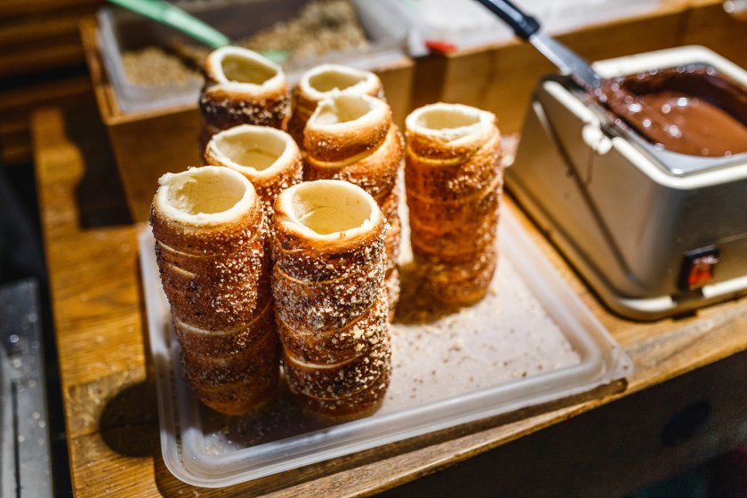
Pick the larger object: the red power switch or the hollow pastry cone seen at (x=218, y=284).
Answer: The hollow pastry cone.
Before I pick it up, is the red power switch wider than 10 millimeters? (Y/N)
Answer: Y.
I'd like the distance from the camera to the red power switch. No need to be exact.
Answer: 585 millimeters.
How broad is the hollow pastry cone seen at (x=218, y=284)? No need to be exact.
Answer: 54 millimeters.
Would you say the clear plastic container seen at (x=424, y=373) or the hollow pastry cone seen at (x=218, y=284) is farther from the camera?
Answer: The clear plastic container.
